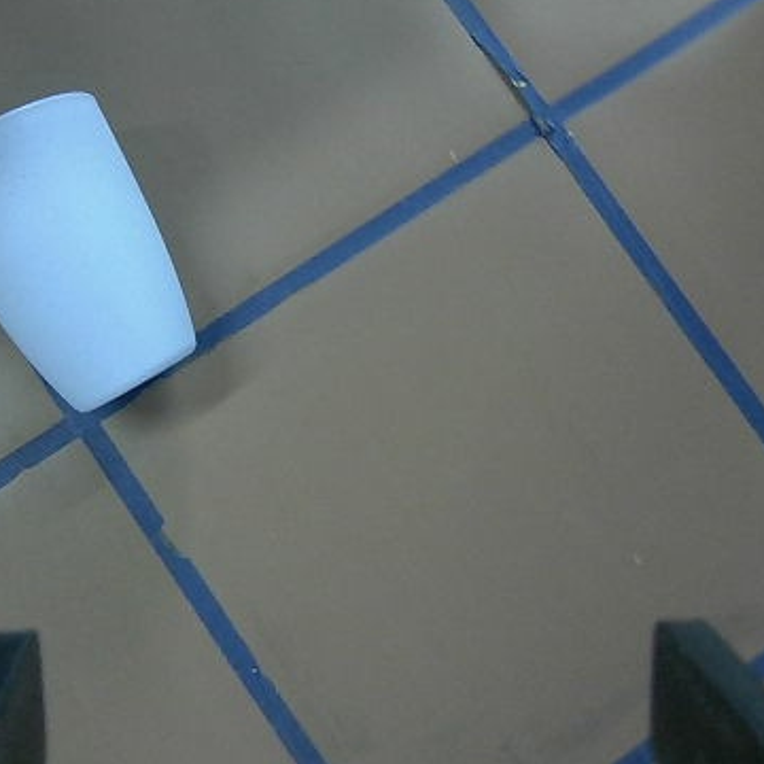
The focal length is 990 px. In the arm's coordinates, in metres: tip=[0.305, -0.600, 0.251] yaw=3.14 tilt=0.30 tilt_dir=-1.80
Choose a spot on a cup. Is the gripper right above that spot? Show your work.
Cup: at (35, 204)
Spot straight below the gripper: (264, 547)
Error right in the image ≈ -0.082 m
Error up in the image ≈ 0.124 m
Image right, in the arm's axes = (cos(yaw), sin(yaw)) = (cos(3.14), sin(3.14)) = (-1.000, 0.002)
Image up, in the arm's axes = (-sin(yaw), cos(yaw)) = (-0.002, -1.000)
Move = error right · image right + error up · image up = -0.082 · (-1.000, 0.002) + 0.124 · (-0.002, -1.000) = (0.082, -0.124) m
Target = tip + move = (0.305, -0.600) + (0.082, -0.124) = (0.387, -0.724) m
Length of the move = √(0.082² + (-0.124)²) = 0.149 m
Lined up (within 0.02 m)? 0.149 ≥ 0.02, so no
